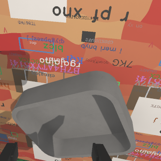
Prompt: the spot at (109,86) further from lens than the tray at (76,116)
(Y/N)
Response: N.

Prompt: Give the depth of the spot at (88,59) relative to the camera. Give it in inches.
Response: About 8.2 in.

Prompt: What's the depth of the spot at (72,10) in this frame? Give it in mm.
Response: About 173 mm.

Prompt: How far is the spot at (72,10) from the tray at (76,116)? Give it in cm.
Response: About 16.2 cm.

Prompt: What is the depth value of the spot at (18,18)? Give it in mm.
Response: About 183 mm.

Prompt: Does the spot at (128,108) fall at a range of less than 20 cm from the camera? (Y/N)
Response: N.

